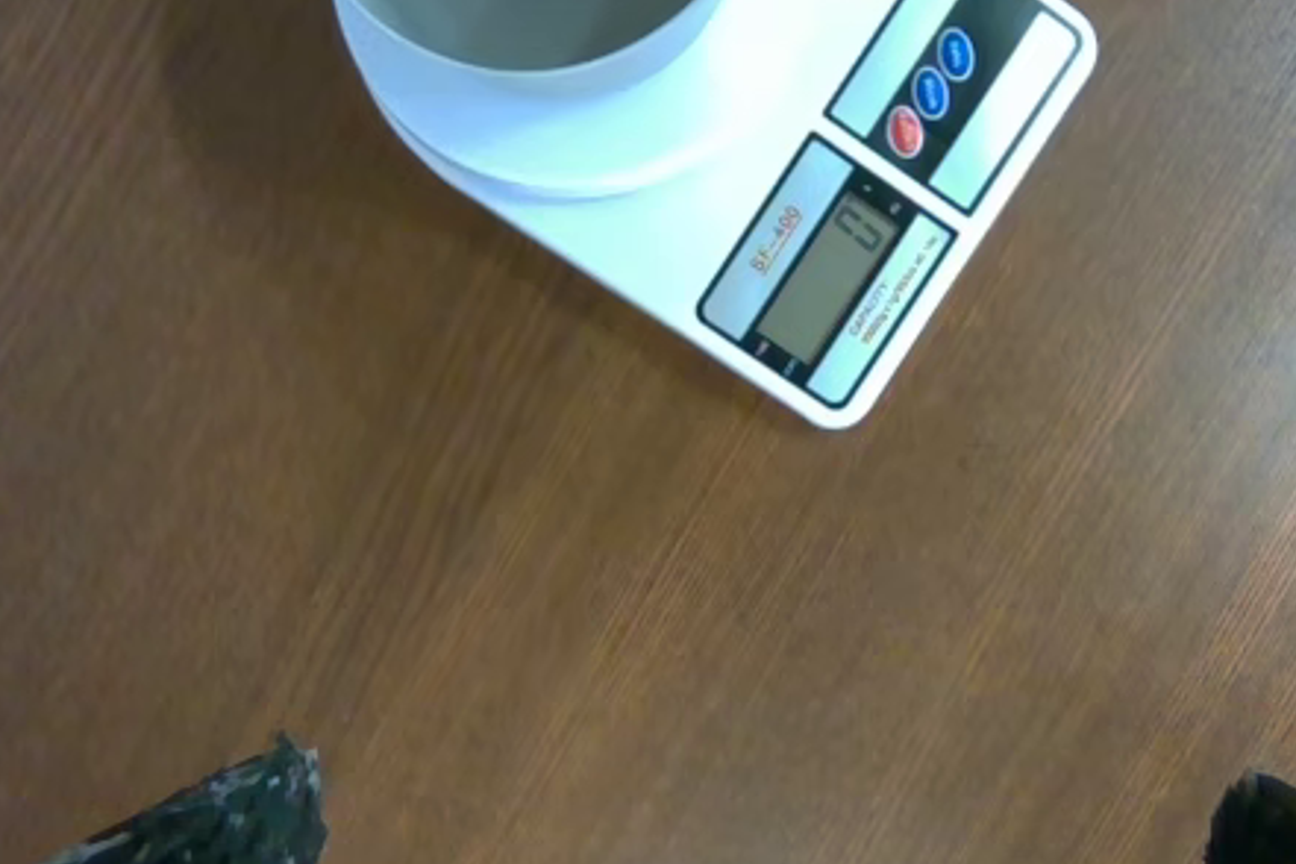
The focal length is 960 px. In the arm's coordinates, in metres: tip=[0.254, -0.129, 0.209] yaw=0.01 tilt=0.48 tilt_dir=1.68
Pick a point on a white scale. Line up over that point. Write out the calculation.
White scale: pixel (774, 189)
Spot straight below the gripper: (813, 600)
Offset right in the image ≈ -0.013 m
Offset up in the image ≈ 0.128 m
Image right, in the arm's axes = (cos(yaw), sin(yaw)) = (cos(0.01), sin(0.01)) = (1.000, 0.010)
Image up, in the arm's axes = (-sin(yaw), cos(yaw)) = (-0.010, 1.000)
Move = offset right × image right + offset up × image up = -0.013 × (1.000, 0.010) + 0.128 × (-0.010, 1.000) = (-0.014, 0.128) m
Goal = tip + move = (0.254, -0.129) + (-0.014, 0.128) = (0.240, -0.001) m
Length of the move = √((-0.014)² + 0.128²) = 0.129 m
Lined up already (within 0.02 m)? 0.129 ≥ 0.02, so no
